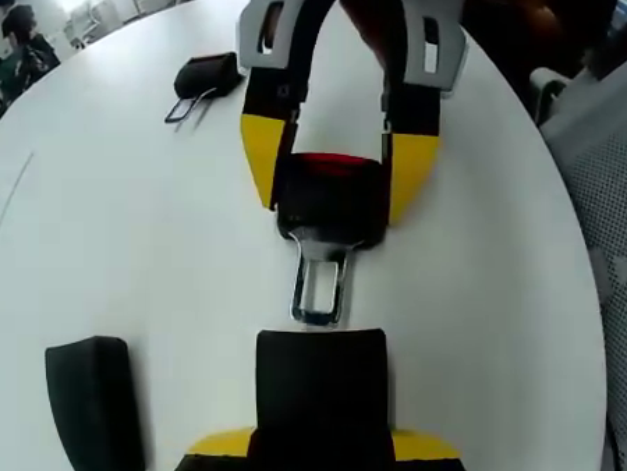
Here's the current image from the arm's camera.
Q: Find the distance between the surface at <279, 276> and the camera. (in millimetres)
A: 144 mm.
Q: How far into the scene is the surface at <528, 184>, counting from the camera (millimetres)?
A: 167 mm.
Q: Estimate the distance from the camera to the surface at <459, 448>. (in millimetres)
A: 99 mm.
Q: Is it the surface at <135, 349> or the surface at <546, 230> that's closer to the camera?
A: The surface at <135, 349>.
